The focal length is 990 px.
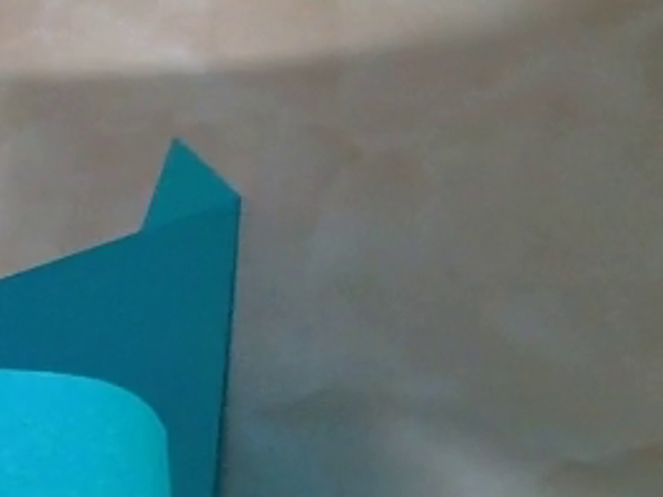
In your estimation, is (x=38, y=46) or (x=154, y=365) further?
(x=38, y=46)

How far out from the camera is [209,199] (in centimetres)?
13.3

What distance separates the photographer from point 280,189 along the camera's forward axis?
126 mm

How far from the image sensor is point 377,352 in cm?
12.1

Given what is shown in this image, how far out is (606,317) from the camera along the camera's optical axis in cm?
10.2

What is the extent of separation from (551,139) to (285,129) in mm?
35

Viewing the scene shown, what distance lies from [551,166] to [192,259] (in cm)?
4.8

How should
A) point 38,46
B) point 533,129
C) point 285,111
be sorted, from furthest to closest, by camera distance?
point 38,46 > point 285,111 > point 533,129

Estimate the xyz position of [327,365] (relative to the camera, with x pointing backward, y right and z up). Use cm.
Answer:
(-12.7, -0.1, -1.5)

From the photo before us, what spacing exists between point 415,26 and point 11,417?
0.063 meters

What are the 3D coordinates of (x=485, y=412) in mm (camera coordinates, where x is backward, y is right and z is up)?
(-113, 17, -18)

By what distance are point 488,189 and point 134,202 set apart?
0.059 meters

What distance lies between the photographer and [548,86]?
101 mm

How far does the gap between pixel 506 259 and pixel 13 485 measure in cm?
6.2

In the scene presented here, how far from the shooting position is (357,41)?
0.375ft

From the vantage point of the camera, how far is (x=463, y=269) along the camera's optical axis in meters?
0.111

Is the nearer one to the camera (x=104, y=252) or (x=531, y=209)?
(x=531, y=209)

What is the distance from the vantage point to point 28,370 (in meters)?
0.108

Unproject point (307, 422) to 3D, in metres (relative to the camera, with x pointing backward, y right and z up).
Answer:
(-0.131, -0.003, -0.023)

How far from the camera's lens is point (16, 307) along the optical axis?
11.9cm

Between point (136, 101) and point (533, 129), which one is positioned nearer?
point (533, 129)

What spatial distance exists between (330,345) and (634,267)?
0.133 ft

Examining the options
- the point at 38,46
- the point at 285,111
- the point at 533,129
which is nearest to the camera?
the point at 533,129
